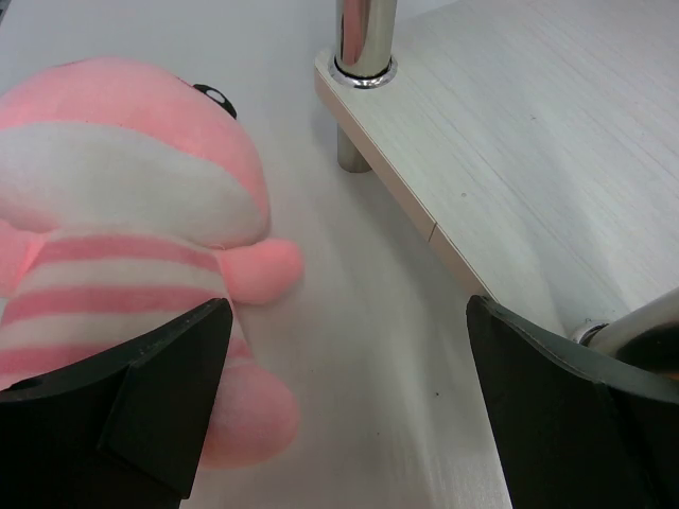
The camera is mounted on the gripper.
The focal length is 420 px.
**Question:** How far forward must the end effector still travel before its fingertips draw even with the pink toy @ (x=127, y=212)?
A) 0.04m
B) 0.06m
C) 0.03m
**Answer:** C) 0.03m

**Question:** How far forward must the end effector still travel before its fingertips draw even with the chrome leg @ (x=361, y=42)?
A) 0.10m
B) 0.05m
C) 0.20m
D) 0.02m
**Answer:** A) 0.10m

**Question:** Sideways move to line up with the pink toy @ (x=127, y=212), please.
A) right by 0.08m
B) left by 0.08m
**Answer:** B) left by 0.08m

